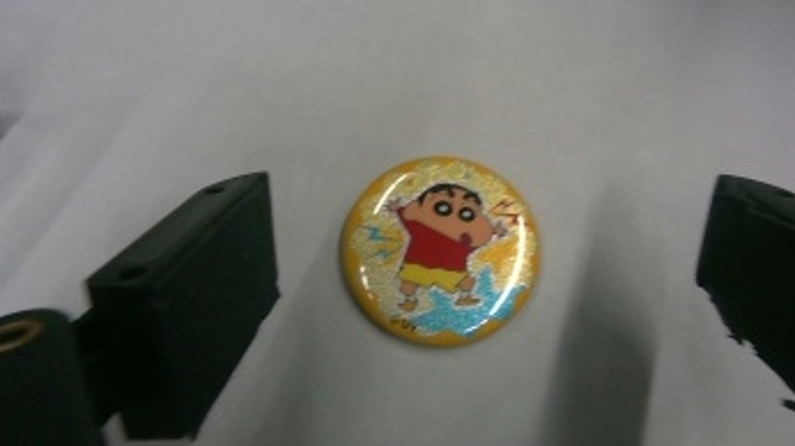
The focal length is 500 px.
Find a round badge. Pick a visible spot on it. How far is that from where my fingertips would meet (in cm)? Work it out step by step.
Where the fingertips would meet: at (483, 212), depth ≈ 11.4 cm
Round badge: at (440, 231), depth ≈ 11.2 cm
Ahead = object depth - fingertip depth = 11.2 - 11.4 = -0.2 cm
Right of the fingertips ≈ -1.0 cm
Down from the fingertips ≈ 0.4 cm
Distance = sqrt(ahead^2 + right^2 + down^2) = sqrt((-0.2)^2 + (-1.0)^2 + 0.4^2) = 1.1 cm
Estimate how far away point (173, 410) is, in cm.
6.3
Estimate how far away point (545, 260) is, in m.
0.117
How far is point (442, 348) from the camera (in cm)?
10.6
